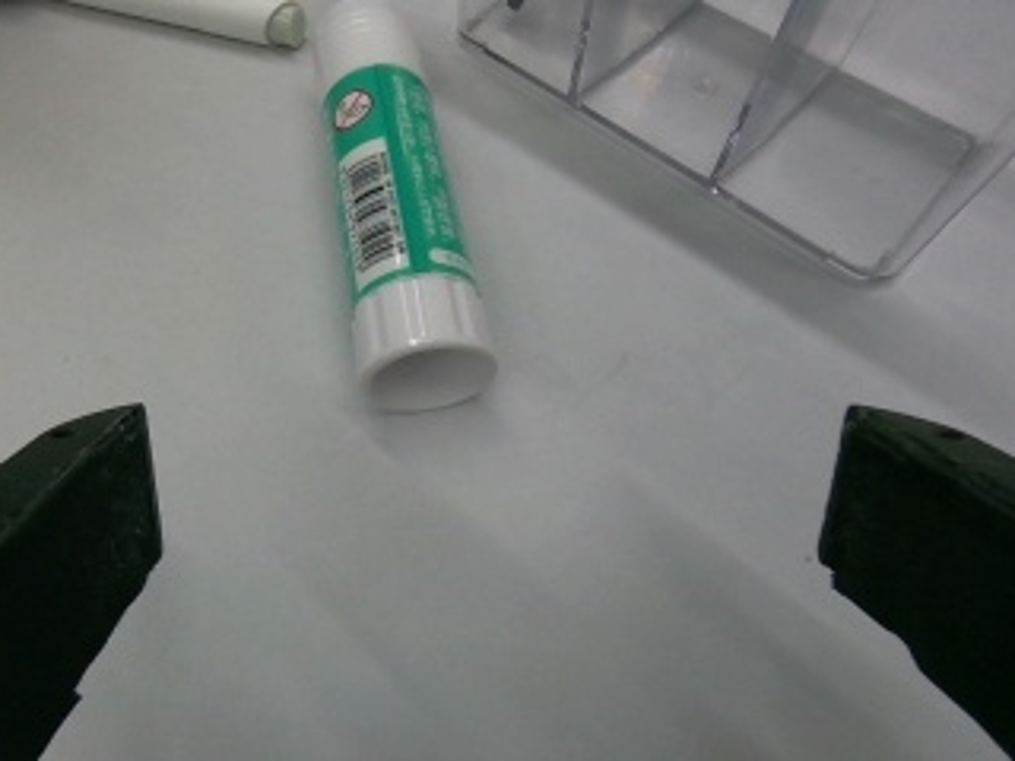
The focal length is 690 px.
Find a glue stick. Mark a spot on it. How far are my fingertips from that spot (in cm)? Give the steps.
Where the fingertips would meet: at (478, 420), depth ~ 11.2 cm
Glue stick: at (404, 239), depth ~ 12.6 cm
Forward = object depth - fingertip depth = 12.6 - 11.2 = 1.4 cm
Right of the fingertips ~ -1.2 cm
Down from the fingertips ~ -3.2 cm
Distance = sqrt(forward**2 + right**2 + down**2) = sqrt(1.4**2 + (-1.2)**2 + (-3.2)**2) = 3.7 cm
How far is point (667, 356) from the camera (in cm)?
14.1
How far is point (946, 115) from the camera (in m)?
0.170
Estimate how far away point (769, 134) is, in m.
0.169
